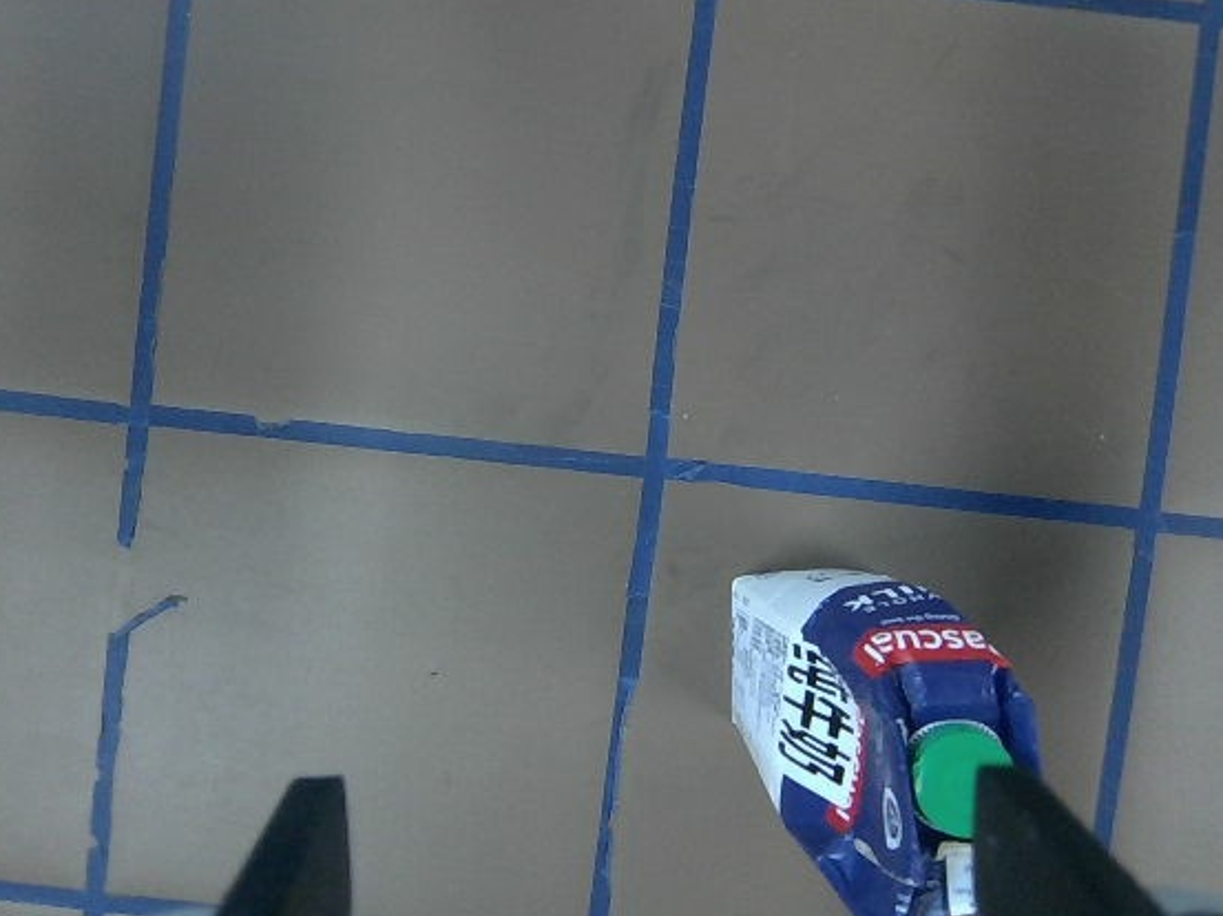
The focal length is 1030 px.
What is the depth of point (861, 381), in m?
0.486
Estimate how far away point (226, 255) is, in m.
0.483
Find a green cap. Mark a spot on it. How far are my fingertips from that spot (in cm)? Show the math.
Where the fingertips would meet: pixel (652, 791), depth ≈ 16.0 cm
Green cap: pixel (954, 751), depth ≈ 30.4 cm
Ahead = object depth − fingertip depth = 30.4 − 16.0 = 14.4 cm
Right of the fingertips ≈ 10.0 cm
Down from the fingertips ≈ 4.0 cm
Straight-line distance = √(ahead² + right² + down²) = √(14.4² + 10.0² + 4.0²) = 18.0 cm
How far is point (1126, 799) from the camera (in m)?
0.497
